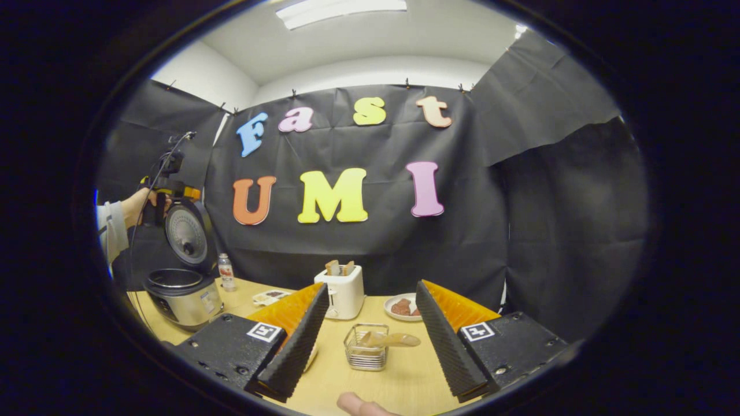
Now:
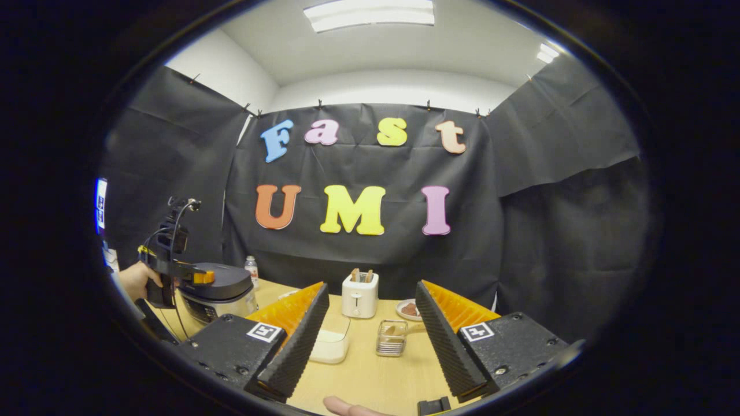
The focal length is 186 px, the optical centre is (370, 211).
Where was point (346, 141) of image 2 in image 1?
[321, 126]
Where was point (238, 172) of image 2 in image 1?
[215, 171]
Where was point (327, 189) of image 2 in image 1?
[303, 177]
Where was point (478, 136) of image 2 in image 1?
[464, 110]
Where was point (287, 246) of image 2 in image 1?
[265, 242]
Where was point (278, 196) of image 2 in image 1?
[254, 190]
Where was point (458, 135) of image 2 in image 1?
[441, 109]
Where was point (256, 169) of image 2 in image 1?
[232, 165]
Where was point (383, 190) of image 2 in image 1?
[363, 172]
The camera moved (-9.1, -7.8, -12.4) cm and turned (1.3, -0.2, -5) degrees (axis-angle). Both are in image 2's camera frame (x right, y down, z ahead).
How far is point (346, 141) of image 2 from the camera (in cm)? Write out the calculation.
Match in image 1: (321, 126)
Lens distortion: too large to triangulate
Depth ~ 117.3 cm
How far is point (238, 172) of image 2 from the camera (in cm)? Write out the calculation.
Match in image 1: (215, 171)
Lens distortion: too large to triangulate
Depth ~ 105.3 cm
